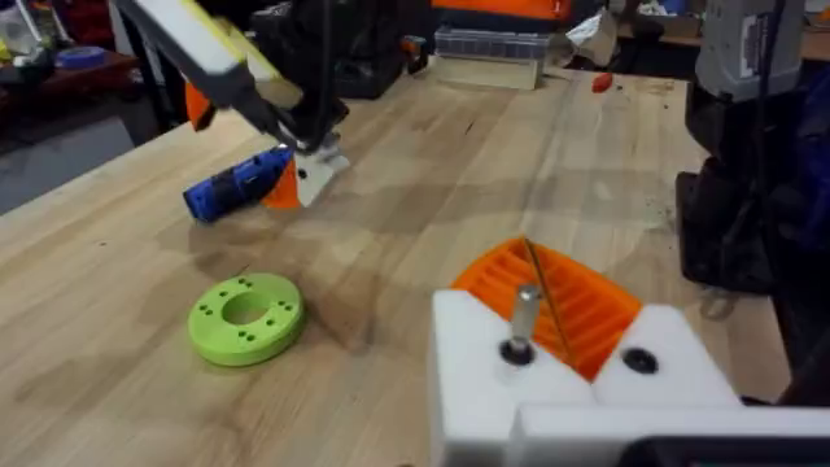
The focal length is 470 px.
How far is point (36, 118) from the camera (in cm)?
128.8
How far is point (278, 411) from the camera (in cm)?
32.3
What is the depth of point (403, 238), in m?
0.484
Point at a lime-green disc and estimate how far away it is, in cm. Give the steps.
Pixel: (235, 343)
Edges: (189, 334), (301, 306)
Apparent size = √((301 − 189)² + (334 − 306)²) = 115 px
True size ≈ 8.4 cm
Depth = focal length × true size / apparent size = 470 × 8.4 / 115 = 34.3 cm
